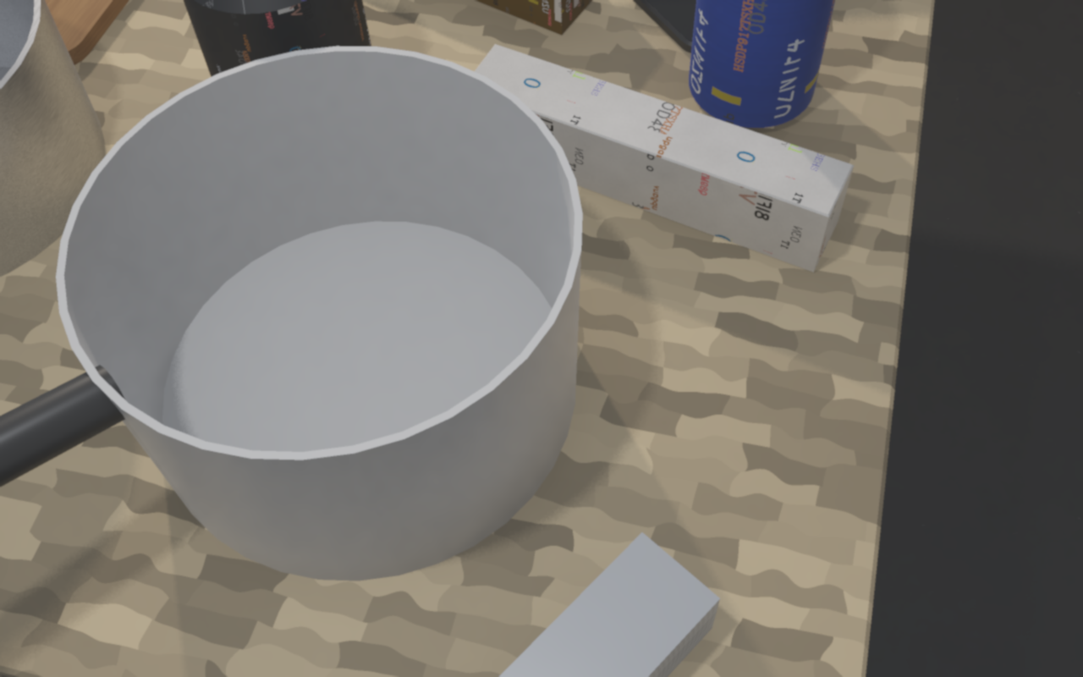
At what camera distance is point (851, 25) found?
0.659 meters

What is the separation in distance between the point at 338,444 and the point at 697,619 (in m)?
0.179

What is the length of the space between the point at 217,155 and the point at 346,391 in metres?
0.121

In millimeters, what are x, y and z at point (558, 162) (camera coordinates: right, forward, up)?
(7, 458, 70)

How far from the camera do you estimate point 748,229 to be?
56.1 cm

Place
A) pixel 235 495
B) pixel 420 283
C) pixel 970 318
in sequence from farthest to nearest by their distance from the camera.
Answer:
pixel 970 318 > pixel 420 283 > pixel 235 495

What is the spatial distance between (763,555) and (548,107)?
0.240 m

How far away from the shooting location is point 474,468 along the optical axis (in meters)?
0.434

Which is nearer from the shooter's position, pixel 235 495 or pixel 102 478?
pixel 235 495

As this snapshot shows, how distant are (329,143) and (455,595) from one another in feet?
0.708

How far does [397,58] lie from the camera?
49.4 cm

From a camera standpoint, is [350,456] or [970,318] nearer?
[350,456]

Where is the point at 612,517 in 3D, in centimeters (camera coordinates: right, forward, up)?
(3.1, 49.5, -7.7)

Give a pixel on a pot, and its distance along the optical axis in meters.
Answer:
[326, 309], 0.555 meters

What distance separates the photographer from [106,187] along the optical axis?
18.33 inches

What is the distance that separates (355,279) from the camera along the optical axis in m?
0.565

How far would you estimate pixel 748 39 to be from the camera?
562 millimetres

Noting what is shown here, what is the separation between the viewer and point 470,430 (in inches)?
16.08
